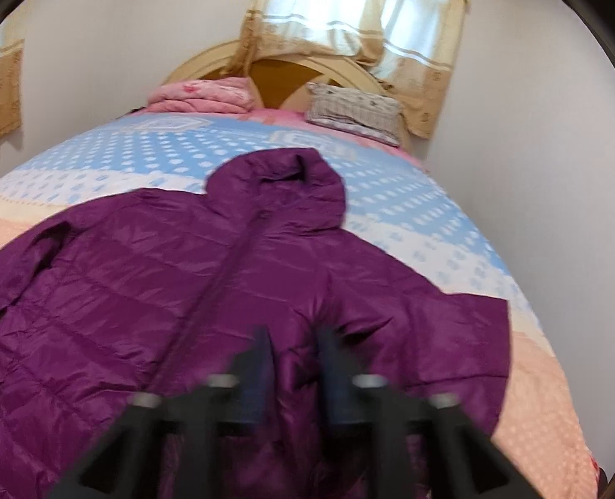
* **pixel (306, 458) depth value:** 12 centimetres
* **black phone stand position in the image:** Black phone stand not found
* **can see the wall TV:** No
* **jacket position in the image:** (153, 283)
